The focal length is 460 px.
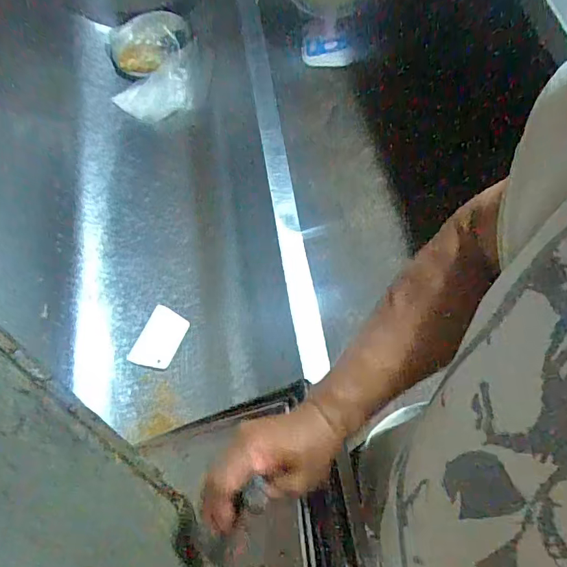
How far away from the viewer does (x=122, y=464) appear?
16.95 inches

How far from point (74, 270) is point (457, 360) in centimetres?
82.7

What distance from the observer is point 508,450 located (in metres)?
0.249

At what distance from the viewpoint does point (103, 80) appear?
1091mm

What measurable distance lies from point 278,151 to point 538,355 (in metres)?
0.598

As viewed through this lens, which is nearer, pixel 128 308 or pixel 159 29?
pixel 128 308

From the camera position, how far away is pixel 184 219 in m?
1.026

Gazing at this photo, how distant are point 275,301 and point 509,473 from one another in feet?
2.106

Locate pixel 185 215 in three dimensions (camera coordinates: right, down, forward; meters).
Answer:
(-0.224, -0.152, 1.033)

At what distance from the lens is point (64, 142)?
1.014 m

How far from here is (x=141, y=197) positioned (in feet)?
3.510

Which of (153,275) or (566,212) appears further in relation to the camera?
(153,275)

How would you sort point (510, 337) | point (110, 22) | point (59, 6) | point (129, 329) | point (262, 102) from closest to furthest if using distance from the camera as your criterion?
1. point (510, 337)
2. point (262, 102)
3. point (129, 329)
4. point (59, 6)
5. point (110, 22)

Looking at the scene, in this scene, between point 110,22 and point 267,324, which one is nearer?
point 267,324

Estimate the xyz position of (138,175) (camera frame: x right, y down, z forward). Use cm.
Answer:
(-34.9, -25.7, 109.6)

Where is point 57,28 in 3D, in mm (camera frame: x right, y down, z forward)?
(-509, -573, 1028)

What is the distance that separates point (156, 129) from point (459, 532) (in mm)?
1081

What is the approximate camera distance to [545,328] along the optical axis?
24.3cm

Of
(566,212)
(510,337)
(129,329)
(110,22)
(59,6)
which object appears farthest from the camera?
(110,22)

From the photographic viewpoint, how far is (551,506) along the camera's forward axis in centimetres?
22.1

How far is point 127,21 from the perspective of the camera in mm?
1123

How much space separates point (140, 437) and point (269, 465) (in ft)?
1.703

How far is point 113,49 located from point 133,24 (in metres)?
0.080
